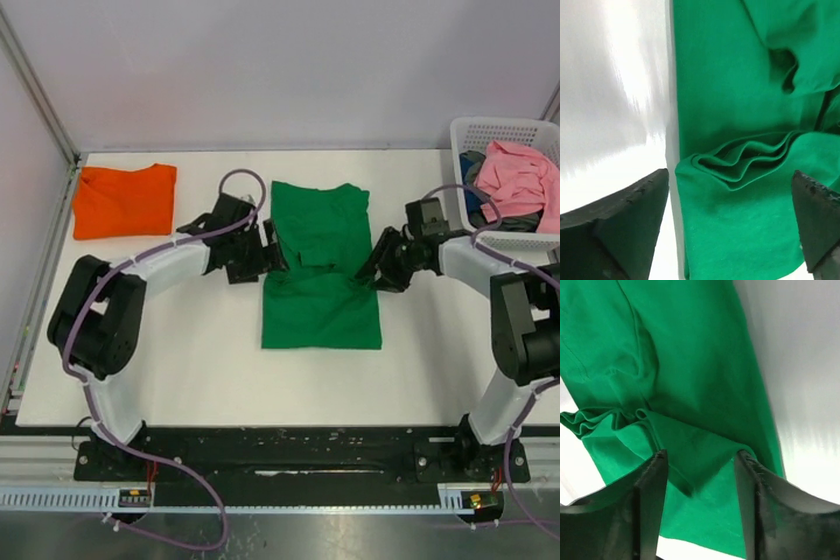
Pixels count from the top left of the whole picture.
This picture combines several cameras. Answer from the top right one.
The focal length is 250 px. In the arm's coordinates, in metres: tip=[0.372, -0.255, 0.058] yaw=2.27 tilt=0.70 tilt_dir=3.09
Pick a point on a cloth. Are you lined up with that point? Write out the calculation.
Cloth: pixel (728, 178)
Spot straight below the gripper: (705, 154)
Gap right in the image: about 0.013 m
Gap up in the image: about -0.019 m
Image right, in the arm's axes = (cos(yaw), sin(yaw)) = (cos(2.27), sin(2.27)) = (-0.644, 0.765)
Image up, in the arm's axes = (-sin(yaw), cos(yaw)) = (-0.765, -0.644)
Move = gap right * image right + gap up * image up = 0.013 * (-0.644, 0.765) + (-0.019) * (-0.765, -0.644) = (0.006, 0.022) m
New position = tip + move = (0.372, -0.255) + (0.006, 0.022) = (0.378, -0.233) m
Distance to move = sqrt(0.006^2 + 0.022^2) = 0.023 m
Lined up (within 0.02 m)? 0.023 >= 0.02, so no
